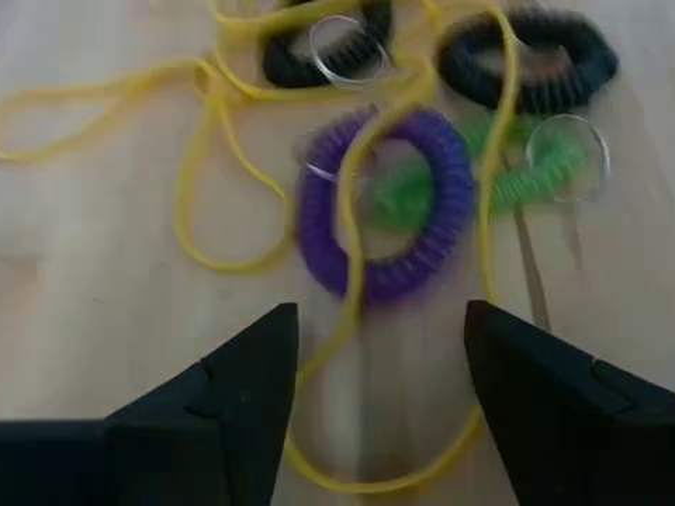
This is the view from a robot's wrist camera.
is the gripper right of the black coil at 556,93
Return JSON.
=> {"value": false}
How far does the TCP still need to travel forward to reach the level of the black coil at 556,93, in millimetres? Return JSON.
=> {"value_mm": 35}
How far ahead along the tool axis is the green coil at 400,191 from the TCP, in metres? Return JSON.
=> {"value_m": 0.024}
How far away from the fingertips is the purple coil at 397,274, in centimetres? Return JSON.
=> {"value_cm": 1.4}
